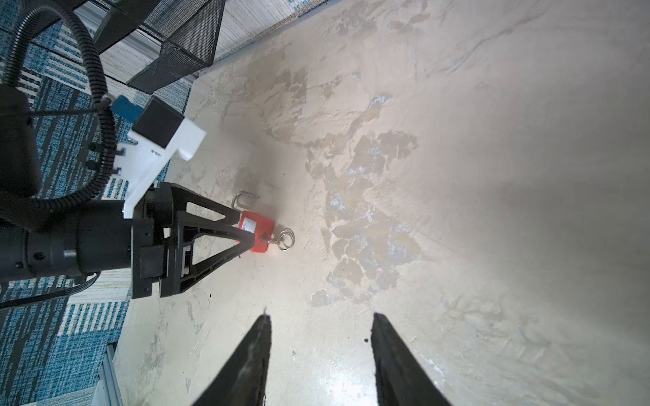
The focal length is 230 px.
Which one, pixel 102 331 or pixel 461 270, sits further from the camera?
pixel 102 331

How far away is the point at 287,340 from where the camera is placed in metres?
0.24

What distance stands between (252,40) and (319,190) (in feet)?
1.19

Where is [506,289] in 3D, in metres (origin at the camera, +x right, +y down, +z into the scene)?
(0.112, 0.051, 0.139)

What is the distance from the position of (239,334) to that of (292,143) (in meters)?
0.23

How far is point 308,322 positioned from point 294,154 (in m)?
0.18

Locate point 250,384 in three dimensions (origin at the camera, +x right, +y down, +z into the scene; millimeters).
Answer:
(-22, 52, 69)

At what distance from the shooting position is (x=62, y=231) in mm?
169

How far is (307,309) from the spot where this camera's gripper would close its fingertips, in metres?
0.14

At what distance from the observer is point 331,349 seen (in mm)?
202

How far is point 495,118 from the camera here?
16.1cm

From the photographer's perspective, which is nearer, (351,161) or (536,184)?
(536,184)

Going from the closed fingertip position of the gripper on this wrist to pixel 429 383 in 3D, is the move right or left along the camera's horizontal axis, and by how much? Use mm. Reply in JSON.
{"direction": "right", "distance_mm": 30}

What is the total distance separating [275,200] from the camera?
29.3 centimetres

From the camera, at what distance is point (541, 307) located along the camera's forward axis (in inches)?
5.04

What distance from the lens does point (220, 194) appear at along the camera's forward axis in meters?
0.39

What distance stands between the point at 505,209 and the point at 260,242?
0.775 ft

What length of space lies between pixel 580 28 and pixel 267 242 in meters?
0.30

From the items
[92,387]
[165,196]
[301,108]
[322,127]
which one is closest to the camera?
[165,196]

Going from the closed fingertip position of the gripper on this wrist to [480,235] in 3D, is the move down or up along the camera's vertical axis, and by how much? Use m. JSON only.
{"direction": "up", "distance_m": 0.028}

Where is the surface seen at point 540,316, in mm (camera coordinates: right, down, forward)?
(123, 61, 128)

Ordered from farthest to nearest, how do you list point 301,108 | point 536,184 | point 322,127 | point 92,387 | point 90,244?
point 92,387, point 301,108, point 322,127, point 90,244, point 536,184

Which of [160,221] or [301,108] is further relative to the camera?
[301,108]

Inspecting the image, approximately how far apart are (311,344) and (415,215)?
14.8cm

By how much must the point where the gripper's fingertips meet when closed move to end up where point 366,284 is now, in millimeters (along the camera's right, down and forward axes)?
(40, 17, 100)

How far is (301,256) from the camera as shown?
0.25m

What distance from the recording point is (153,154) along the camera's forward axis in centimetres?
19.1
